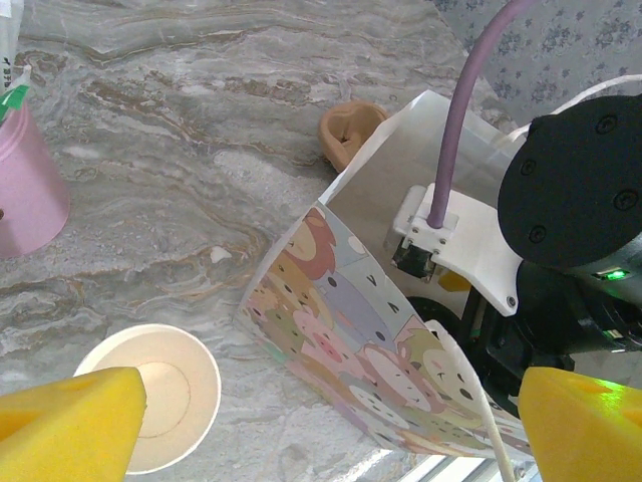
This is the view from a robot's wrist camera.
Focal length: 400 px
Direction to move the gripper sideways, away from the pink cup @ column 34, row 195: right.
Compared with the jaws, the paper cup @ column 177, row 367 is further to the left in the image.
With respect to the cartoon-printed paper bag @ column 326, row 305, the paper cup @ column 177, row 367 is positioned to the left in the frame.
